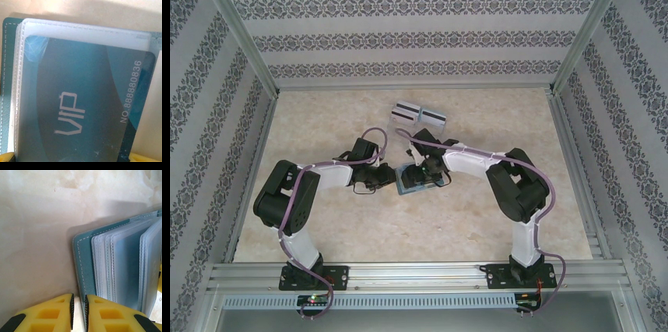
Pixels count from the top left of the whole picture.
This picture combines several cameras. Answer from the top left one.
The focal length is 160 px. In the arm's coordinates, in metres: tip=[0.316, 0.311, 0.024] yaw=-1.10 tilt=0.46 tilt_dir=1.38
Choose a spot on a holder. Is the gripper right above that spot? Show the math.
Holder: at (7, 61)
Spot straight below the gripper: (67, 159)
Error right in the picture ≈ -0.042 m
Error up in the picture ≈ 0.057 m
Picture right, in the arm's axes = (cos(yaw), sin(yaw)) = (cos(-1.10), sin(-1.10)) = (0.454, -0.891)
Picture up, in the arm's axes = (-sin(yaw), cos(yaw)) = (0.891, 0.454)
Move = error right * picture right + error up * picture up = -0.042 * (0.454, -0.891) + 0.057 * (0.891, 0.454) = (0.032, 0.063) m
Goal = tip + move = (0.316, 0.311) + (0.032, 0.063) = (0.348, 0.374) m
Length of the move = sqrt(0.032^2 + 0.063^2) = 0.071 m
Lined up (within 0.02 m)? 0.071 >= 0.02, so no
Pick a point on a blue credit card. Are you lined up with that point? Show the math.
Blue credit card: at (74, 110)
Spot straight below the gripper: (67, 159)
Error right in the picture ≈ 0.008 m
Error up in the picture ≈ 0.034 m
Picture right, in the arm's axes = (cos(yaw), sin(yaw)) = (cos(-1.10), sin(-1.10)) = (0.454, -0.891)
Picture up, in the arm's axes = (-sin(yaw), cos(yaw)) = (0.891, 0.454)
Move = error right * picture right + error up * picture up = 0.008 * (0.454, -0.891) + 0.034 * (0.891, 0.454) = (0.034, 0.008) m
Goal = tip + move = (0.316, 0.311) + (0.034, 0.008) = (0.350, 0.319) m
Length of the move = sqrt(0.034^2 + 0.008^2) = 0.035 m
Lined up (within 0.02 m)? 0.035 >= 0.02, so no
